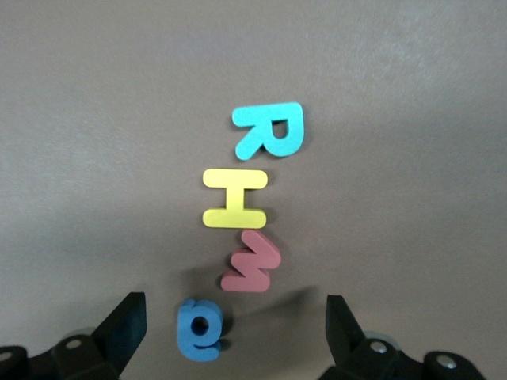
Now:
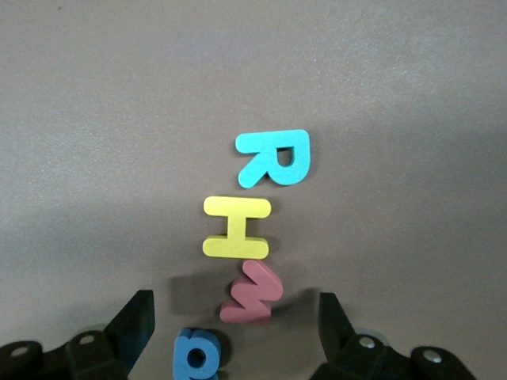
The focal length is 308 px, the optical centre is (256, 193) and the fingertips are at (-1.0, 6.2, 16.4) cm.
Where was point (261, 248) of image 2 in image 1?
[259, 218]
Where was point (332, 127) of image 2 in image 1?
[324, 100]
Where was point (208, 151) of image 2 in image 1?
[206, 126]
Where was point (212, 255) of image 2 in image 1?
[212, 226]
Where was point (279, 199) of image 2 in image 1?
[275, 171]
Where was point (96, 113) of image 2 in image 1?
[96, 91]
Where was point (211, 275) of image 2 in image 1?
[212, 246]
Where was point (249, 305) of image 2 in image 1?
[248, 273]
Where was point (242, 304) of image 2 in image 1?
[241, 272]
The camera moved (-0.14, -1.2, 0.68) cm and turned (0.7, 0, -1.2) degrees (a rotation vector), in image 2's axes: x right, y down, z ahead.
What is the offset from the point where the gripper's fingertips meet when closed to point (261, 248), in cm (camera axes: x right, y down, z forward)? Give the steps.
In image 1: (259, 218)
Lens distortion: small
Without the rotation = (259, 218) rotated by (-0.7, 0, 1.2) degrees = (258, 222)
Parallax in y = 222 - 248 = -26 px
Pixels from centre = 222 - 193 = 29 px
Depth = (focal length * move down - pixels from centre * move ahead) / parallax = (308 * (-1.2) - 29 * 0.68) / (-26) = (-369.6 - 19.72) / (-26) = -389.32 / (-26) = 15.0 cm
Right of the camera = (x - centre x) * depth / focal length = (261 - 256) * 15.0 / 308 = 0.2 cm
Down from the camera = (y - centre y) * depth / focal length = (248 - 193) * 15.0 / 308 = 2.7 cm
From the fingertips = (right, down, depth) - fingertips = (0.2, 2.7, 15.0) - (-1.0, 6.2, 16.4) = (1.2, -3.5, -1.4) cm
Between the fingers? no
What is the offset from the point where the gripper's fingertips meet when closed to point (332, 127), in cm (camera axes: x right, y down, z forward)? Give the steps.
In image 1: (324, 100)
Lens distortion: small
Without the rotation = (324, 100) rotated by (-0.7, 0, 1.2) degrees = (326, 106)
Parallax in y = 106 - 127 = -21 px
Pixels from centre = 106 - 193 = -87 px
Depth = (focal length * move down - pixels from centre * move ahead) / parallax = (308 * (-1.2) - (-87) * 0.68) / (-21) = (-369.6 - (-59.16)) / (-21) = -310.44 / (-21) = 14.8 cm
Right of the camera = (x - centre x) * depth / focal length = (332 - 256) * 14.8 / 308 = 3.7 cm
Down from the camera = (y - centre y) * depth / focal length = (127 - 193) * 14.8 / 308 = -3.2 cm
From the fingertips = (right, down, depth) - fingertips = (3.7, -3.2, 14.8) - (-1.0, 6.2, 16.4) = (4.7, -9.4, -1.6) cm
Between the fingers? no
